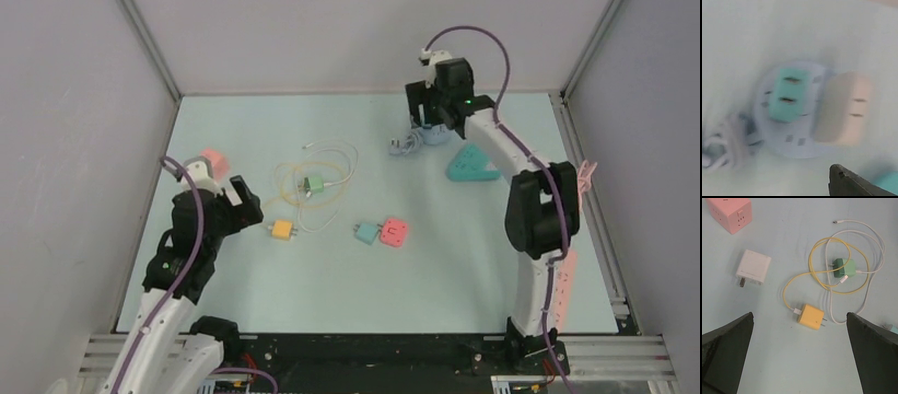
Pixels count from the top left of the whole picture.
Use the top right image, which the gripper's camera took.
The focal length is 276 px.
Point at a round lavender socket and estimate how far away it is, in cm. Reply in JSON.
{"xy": [794, 119], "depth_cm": 25.9}
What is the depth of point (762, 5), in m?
0.307
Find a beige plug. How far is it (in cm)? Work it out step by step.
Position in the image: (844, 111)
Edge pixels: (836, 145), (850, 72)
Apparent span = sqrt((850 - 836)**2 + (145 - 72)**2) = 74 px
Physical span ~ 6.8 cm
Distance from the camera = focal length * physical span / apparent span = 276 * 6.8 / 74 = 25.4 cm
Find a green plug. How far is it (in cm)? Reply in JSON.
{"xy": [784, 95], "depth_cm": 25.5}
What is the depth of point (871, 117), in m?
0.301
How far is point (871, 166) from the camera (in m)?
0.298
